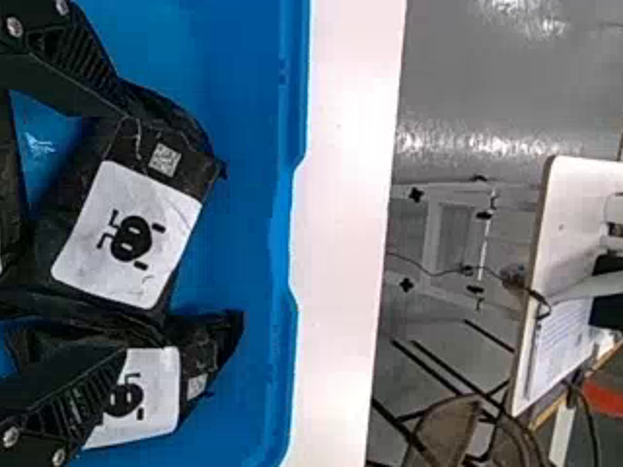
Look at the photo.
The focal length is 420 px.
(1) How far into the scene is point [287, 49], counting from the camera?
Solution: About 0.229 metres
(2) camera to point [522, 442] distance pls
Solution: About 1.550 metres
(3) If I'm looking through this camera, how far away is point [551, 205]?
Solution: About 0.923 metres
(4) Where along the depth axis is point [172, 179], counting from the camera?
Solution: About 0.219 metres
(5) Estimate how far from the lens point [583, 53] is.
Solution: About 2.866 metres
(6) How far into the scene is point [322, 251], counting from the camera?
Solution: About 0.380 metres
